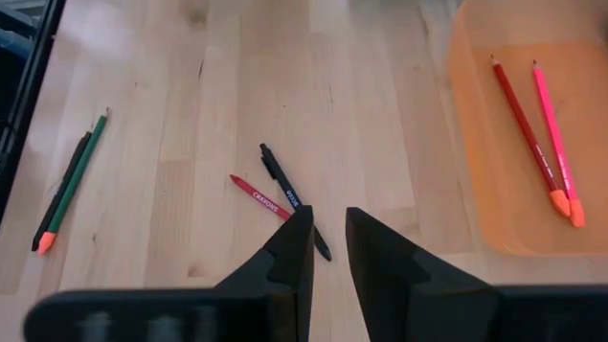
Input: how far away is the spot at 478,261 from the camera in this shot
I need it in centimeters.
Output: 29.1
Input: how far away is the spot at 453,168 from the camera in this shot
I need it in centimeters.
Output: 32.2
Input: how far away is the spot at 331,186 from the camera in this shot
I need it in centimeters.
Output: 33.0
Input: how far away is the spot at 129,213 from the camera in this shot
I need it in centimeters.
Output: 34.6
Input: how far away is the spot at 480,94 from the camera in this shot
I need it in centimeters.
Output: 28.1
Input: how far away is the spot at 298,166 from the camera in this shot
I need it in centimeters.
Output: 34.2
